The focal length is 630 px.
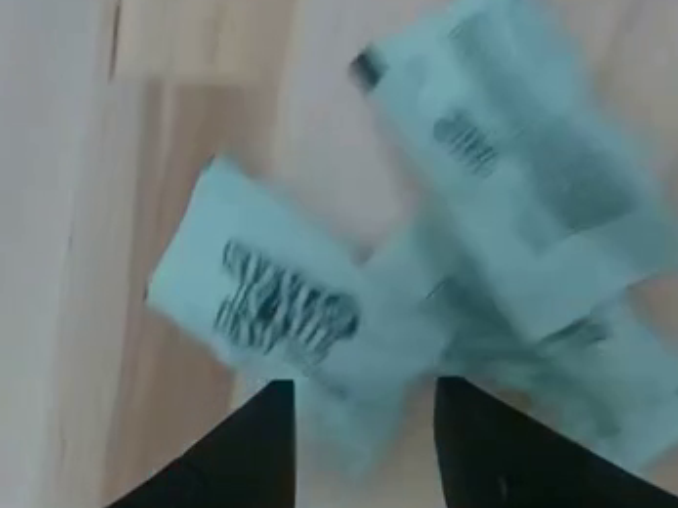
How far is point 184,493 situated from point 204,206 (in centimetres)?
7.2

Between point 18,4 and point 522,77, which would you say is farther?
point 18,4

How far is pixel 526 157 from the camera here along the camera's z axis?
11.1 centimetres

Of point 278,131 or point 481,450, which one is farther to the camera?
point 278,131

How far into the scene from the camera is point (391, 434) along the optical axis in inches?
4.69

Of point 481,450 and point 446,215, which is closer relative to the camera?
point 481,450

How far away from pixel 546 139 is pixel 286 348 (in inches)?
2.36

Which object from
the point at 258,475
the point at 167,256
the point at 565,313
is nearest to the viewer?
the point at 258,475

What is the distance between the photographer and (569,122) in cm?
11.0

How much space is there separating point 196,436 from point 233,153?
0.059 meters

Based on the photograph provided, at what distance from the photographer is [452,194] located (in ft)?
0.378

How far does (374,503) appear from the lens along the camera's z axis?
12.0cm

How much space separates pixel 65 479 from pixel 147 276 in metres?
0.051

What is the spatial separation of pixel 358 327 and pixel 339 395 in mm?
14

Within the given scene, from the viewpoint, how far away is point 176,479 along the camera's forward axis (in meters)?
0.067

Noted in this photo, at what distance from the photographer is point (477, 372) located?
0.369ft

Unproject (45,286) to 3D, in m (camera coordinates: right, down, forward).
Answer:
(-0.065, 0.007, 0.137)

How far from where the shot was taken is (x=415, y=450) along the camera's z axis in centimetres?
11.8

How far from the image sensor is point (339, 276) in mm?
118

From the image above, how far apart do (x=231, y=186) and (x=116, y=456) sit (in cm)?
6.4

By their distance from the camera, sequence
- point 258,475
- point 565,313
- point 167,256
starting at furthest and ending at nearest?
1. point 167,256
2. point 565,313
3. point 258,475

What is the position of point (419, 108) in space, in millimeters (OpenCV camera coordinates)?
(14, -26, 117)

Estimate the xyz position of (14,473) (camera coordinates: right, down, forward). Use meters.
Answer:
(-0.075, 0.051, 0.140)
